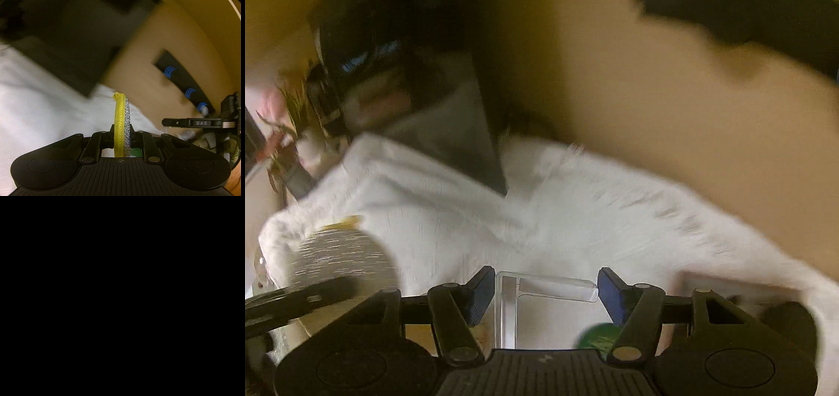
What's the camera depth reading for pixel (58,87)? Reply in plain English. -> In this image, the depth of pixel (58,87) is roughly 357 mm.
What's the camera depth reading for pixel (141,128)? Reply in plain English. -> In this image, the depth of pixel (141,128) is roughly 535 mm.
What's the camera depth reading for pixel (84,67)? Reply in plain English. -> In this image, the depth of pixel (84,67) is roughly 328 mm.
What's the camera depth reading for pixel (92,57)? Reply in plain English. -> In this image, the depth of pixel (92,57) is roughly 321 mm.
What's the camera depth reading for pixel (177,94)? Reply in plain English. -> In this image, the depth of pixel (177,94) is roughly 455 mm.
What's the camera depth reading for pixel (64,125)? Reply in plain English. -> In this image, the depth of pixel (64,125) is roughly 326 mm.
